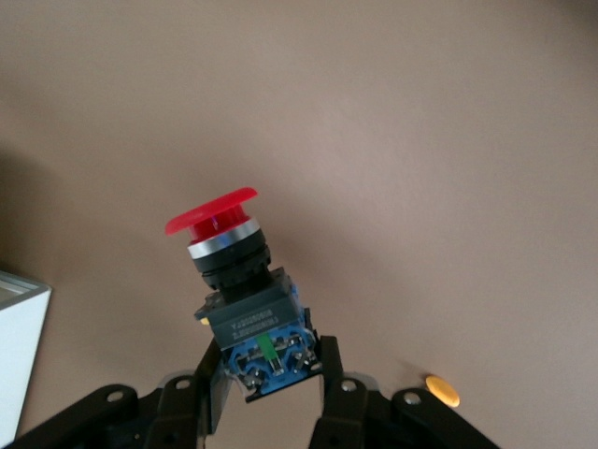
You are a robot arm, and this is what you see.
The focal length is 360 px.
Estimate the distance from the camera to the blue terminal block at (265, 348). (Unit: millimeters) No need to be exact. Reply in plain English.
The camera sees the blue terminal block at (265, 348) at a depth of 139 millimeters.
What depth does the camera see the orange-yellow cap at (441, 389) at, in millimeters? No need to be exact. Reply in plain English.
Measured from the camera, the orange-yellow cap at (441, 389) is 393 millimeters away.
Work out how far the red mushroom cap at (210, 211) is from the camera's viewpoint. (Unit: millimeters) No need to be exact. Reply in plain English.
The picture puts the red mushroom cap at (210, 211) at a depth of 134 millimeters.
distance camera the surface at (71, 166)
(Unit: millimeters) No need to be exact. Reply in plain English.
The range from the camera to the surface at (71, 166) is 401 millimeters.
